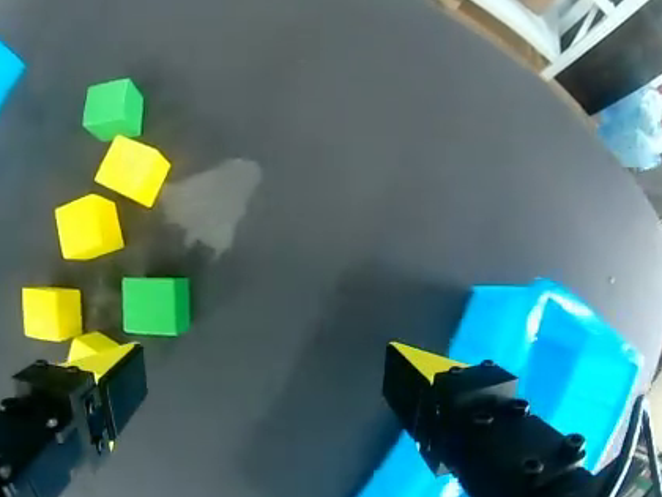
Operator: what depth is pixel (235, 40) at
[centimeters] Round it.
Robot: Its depth is about 19cm.
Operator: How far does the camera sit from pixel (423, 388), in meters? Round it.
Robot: Looks like 0.08m.
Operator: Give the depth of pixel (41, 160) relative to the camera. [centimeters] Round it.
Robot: Roughly 17cm.
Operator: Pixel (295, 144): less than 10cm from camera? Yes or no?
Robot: no
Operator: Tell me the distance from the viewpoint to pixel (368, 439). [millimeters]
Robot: Pixel (368, 439) sits about 187mm away.
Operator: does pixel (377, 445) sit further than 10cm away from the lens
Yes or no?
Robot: yes
